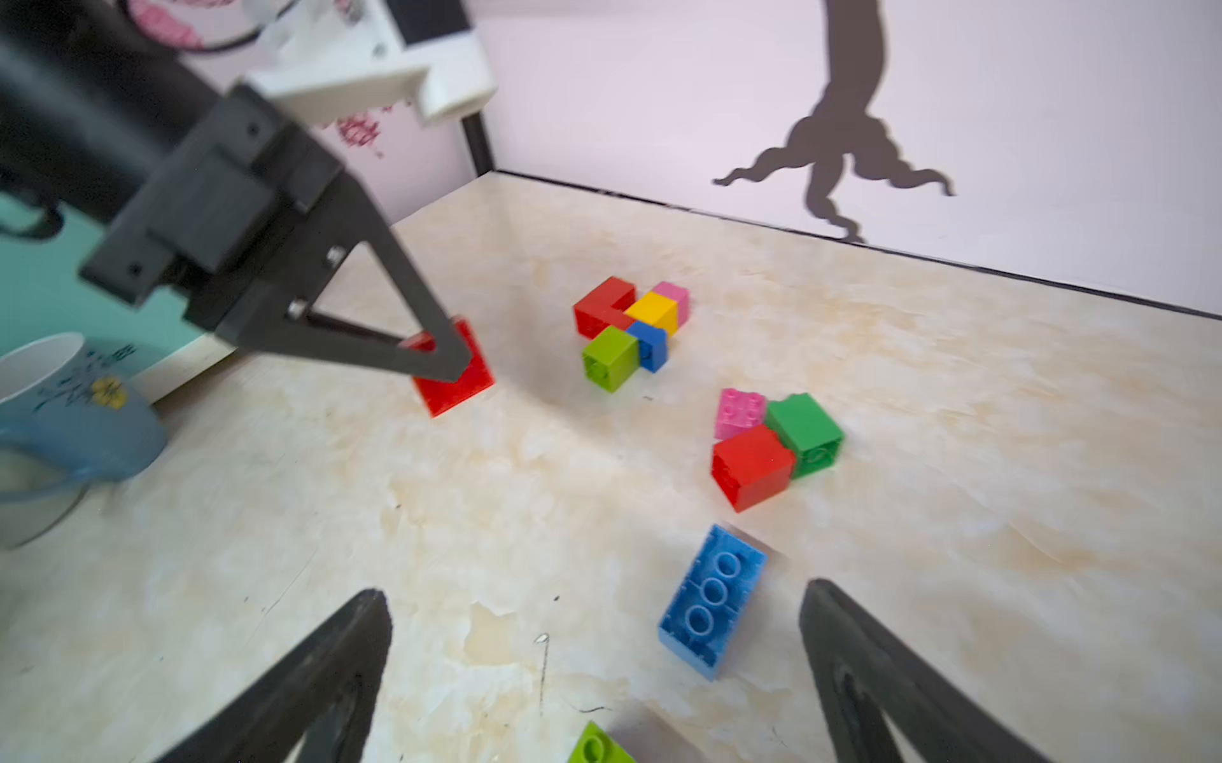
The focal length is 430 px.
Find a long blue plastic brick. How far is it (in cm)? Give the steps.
Location: (714, 601)
Endpoints: (682, 659), (745, 540)
Size in the image = sqrt((745 - 682)**2 + (659 - 540)**2) = 135 px
Physical size ~ 6.8 cm
Distance = focal length * physical size / size in the image = 430 * 6.8 / 135 = 21.7 cm
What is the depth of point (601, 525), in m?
0.286
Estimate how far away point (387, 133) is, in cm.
68.3
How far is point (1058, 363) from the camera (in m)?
0.326
